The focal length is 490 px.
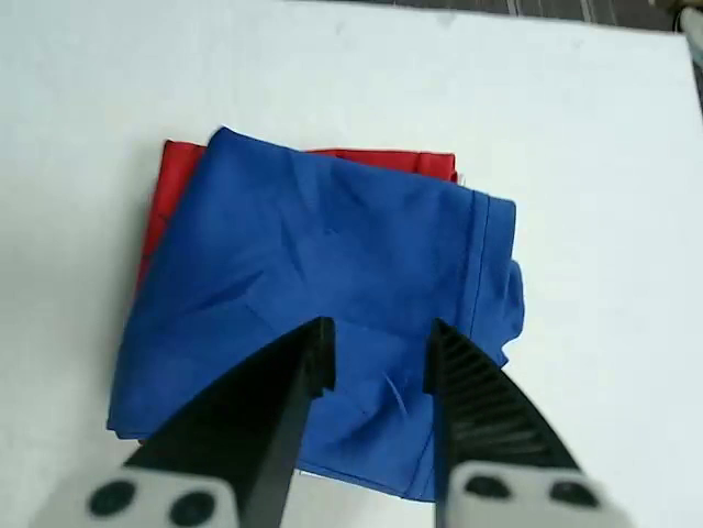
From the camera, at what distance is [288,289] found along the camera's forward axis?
0.23m

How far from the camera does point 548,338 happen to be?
0.33 metres

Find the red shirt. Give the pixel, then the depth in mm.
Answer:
[175,176], 249 mm

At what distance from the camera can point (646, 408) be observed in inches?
13.18

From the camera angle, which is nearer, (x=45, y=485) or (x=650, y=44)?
(x=45, y=485)

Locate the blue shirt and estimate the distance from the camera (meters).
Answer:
(330, 265), 0.243 meters

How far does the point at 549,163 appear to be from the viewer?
1.180 feet

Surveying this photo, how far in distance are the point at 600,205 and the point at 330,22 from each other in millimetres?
233

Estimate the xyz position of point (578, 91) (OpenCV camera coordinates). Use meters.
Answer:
(0.163, -0.131, 0.378)

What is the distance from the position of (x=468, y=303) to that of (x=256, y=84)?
0.664 ft

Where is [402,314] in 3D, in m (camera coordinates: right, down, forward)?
(0.019, 0.024, 0.242)

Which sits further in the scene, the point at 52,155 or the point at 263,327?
the point at 52,155

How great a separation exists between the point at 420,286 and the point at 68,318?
0.638 ft

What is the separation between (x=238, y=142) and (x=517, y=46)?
242 mm

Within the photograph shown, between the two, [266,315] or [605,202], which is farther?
[605,202]

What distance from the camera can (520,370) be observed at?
1.058ft

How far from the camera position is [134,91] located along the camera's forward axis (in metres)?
0.31

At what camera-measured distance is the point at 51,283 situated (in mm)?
277

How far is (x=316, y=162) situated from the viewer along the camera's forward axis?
9.87 inches
